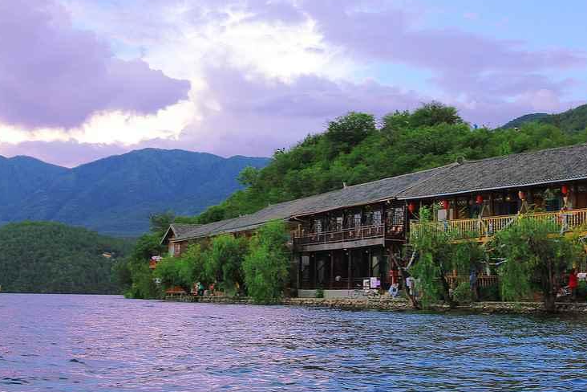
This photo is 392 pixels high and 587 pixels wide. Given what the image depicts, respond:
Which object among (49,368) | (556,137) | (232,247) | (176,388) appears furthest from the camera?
(556,137)

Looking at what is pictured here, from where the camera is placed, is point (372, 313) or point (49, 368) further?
point (372, 313)

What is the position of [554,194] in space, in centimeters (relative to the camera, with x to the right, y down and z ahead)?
(1182, -5, 3411)

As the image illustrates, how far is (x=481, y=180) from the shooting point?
37280mm

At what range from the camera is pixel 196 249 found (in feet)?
199

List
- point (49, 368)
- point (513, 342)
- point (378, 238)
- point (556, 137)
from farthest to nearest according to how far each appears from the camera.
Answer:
1. point (556, 137)
2. point (378, 238)
3. point (513, 342)
4. point (49, 368)

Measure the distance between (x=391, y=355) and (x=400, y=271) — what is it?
22145mm

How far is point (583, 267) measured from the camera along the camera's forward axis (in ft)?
106

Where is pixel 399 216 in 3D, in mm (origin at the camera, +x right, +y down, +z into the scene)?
(6143, 1185, 43686)

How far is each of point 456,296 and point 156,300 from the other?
147 ft

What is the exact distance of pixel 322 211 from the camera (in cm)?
4947

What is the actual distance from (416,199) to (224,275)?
1883 cm

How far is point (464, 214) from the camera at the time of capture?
1525 inches

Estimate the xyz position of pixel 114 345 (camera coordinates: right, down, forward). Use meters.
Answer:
(-4.34, 3.62, 18.36)

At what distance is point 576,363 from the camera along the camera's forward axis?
44.3 ft

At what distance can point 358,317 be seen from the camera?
29114 millimetres

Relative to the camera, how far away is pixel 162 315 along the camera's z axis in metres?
35.1

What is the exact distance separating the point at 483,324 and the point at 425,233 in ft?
29.9

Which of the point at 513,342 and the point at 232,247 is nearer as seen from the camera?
the point at 513,342

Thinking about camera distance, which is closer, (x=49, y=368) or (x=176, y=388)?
(x=176, y=388)

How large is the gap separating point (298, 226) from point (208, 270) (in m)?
7.56

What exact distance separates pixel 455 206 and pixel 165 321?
1712cm

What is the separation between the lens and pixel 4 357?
51.5ft
